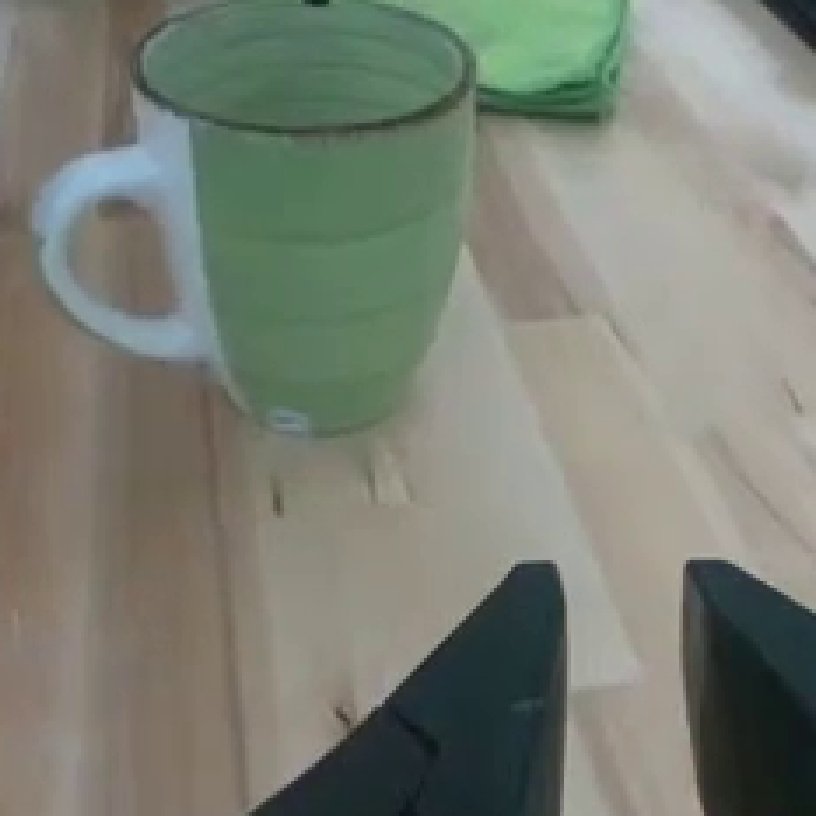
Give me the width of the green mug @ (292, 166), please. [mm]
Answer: 91
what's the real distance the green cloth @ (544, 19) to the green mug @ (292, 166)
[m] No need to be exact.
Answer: 0.34
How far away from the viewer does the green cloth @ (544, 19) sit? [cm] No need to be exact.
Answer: 57
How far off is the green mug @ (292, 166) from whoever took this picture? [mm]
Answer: 267
